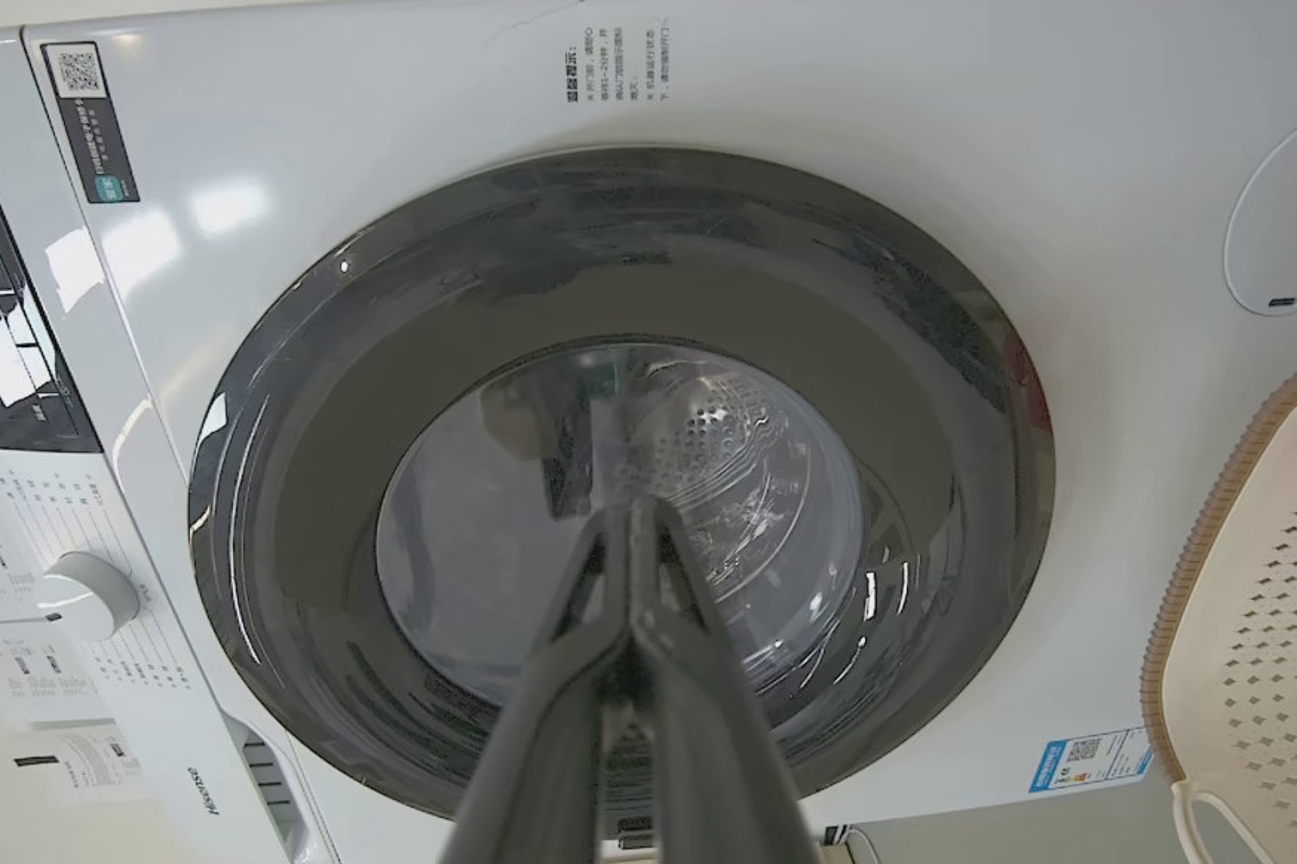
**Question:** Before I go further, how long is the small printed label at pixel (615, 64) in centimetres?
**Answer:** 4.7cm.

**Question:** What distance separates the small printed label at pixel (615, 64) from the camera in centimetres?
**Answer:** 31.3cm.

